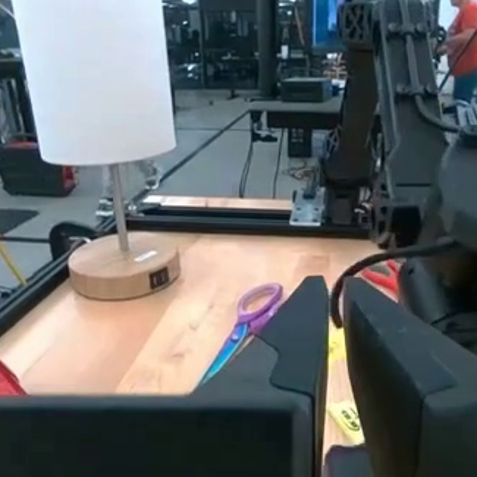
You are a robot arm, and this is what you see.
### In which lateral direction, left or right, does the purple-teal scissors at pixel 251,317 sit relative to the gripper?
In this image, the purple-teal scissors at pixel 251,317 sits on the gripper's left.

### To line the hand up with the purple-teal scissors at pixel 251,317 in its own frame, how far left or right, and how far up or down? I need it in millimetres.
The sideways and vertical offset from the gripper's axis to the purple-teal scissors at pixel 251,317 is 57 millimetres to the left and 227 millimetres down.

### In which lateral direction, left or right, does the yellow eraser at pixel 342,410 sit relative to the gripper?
In this image, the yellow eraser at pixel 342,410 sits on the gripper's right.

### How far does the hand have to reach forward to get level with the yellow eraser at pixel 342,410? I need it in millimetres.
The fingertips would come level with the yellow eraser at pixel 342,410 after a forward move of 222 millimetres.

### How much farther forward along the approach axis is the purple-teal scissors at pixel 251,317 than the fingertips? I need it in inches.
The approach depth from the fingertips to the purple-teal scissors at pixel 251,317 is about 14.1 inches.

